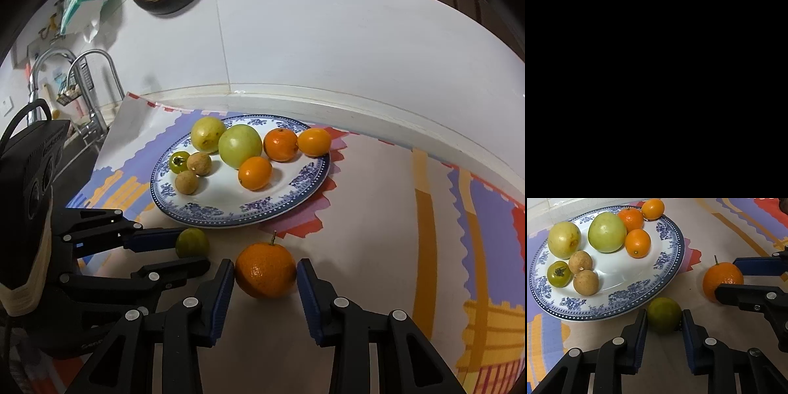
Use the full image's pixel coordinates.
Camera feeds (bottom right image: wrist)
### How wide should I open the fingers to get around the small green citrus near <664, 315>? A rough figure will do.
26 mm

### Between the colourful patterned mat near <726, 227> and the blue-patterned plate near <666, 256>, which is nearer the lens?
The blue-patterned plate

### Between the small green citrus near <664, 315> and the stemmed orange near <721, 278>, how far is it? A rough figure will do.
56 mm

